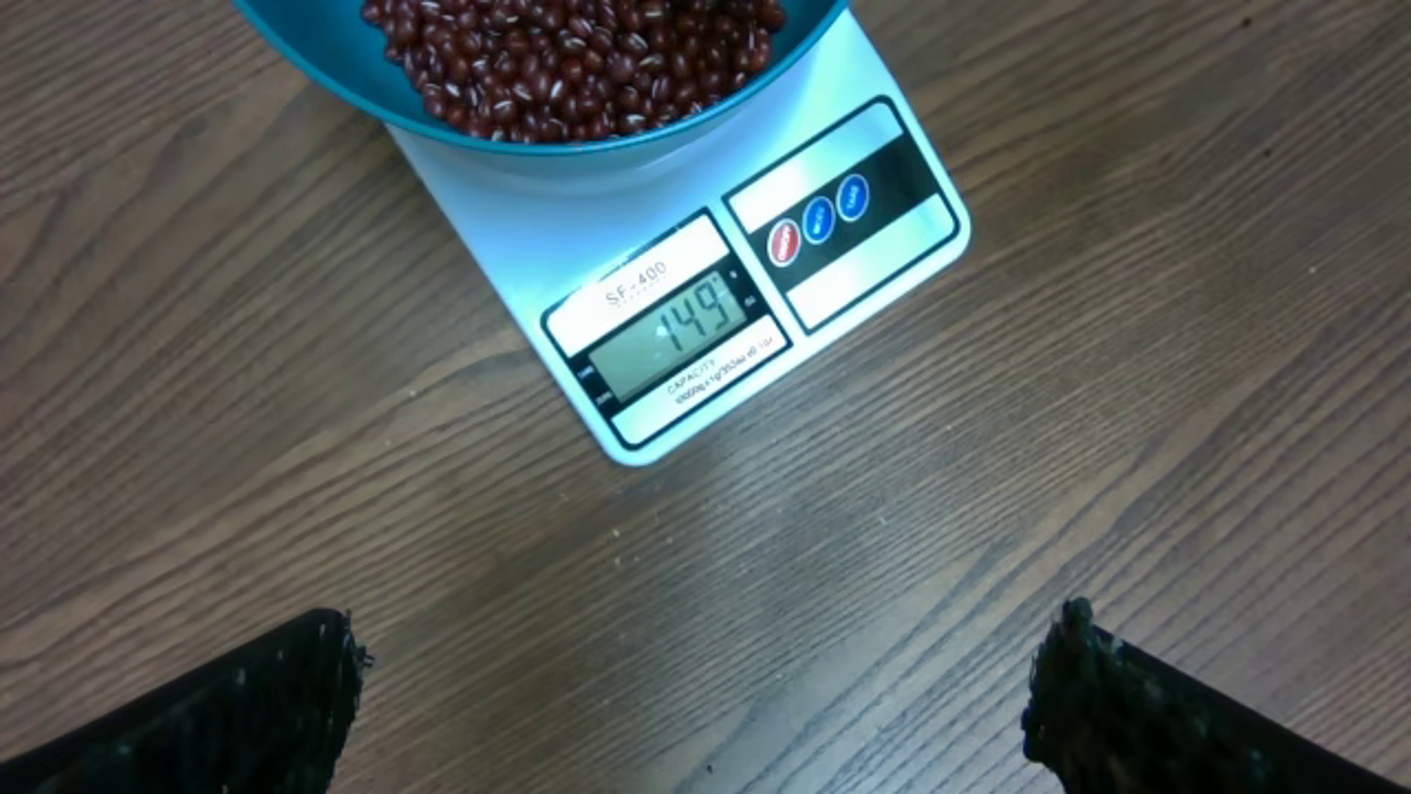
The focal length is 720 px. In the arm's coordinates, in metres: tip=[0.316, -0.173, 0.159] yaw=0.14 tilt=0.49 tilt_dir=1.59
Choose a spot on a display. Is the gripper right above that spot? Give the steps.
Display: at (688, 323)
Where the gripper would land: (676, 504)
Gap right in the picture ≈ 0.003 m
Gap up in the picture ≈ 0.064 m
Picture right, in the arm's axes = (cos(yaw), sin(yaw)) = (cos(0.14), sin(0.14)) = (0.990, 0.140)
Picture up, in the arm's axes = (-sin(yaw), cos(yaw)) = (-0.140, 0.990)
Move = gap right * picture right + gap up * picture up = 0.003 * (0.990, 0.140) + 0.064 * (-0.140, 0.990) = (-0.006, 0.064) m
Target = tip + move = (0.316, -0.173) + (-0.006, 0.064) = (0.310, -0.109) m
Distance to move = sqrt((-0.006)^2 + 0.064^2) = 0.064 m
Lined up (within 0.02 m)? 0.064 >= 0.02, so no
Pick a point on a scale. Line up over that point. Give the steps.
Scale: at (684, 267)
Where the gripper would land: (676, 504)
Gap right in the picture ≈ 0.002 m
Gap up in the picture ≈ 0.083 m
Picture right, in the arm's axes = (cos(yaw), sin(yaw)) = (cos(0.14), sin(0.14)) = (0.990, 0.140)
Picture up, in the arm's axes = (-sin(yaw), cos(yaw)) = (-0.140, 0.990)
Move = gap right * picture right + gap up * picture up = 0.002 * (0.990, 0.140) + 0.083 * (-0.140, 0.990) = (-0.010, 0.082) m
Target = tip + move = (0.316, -0.173) + (-0.010, 0.082) = (0.306, -0.091) m
Distance to move = sqrt((-0.010)^2 + 0.082^2) = 0.083 m
Lined up before the move (within 0.02 m)? 0.083 >= 0.02, so no
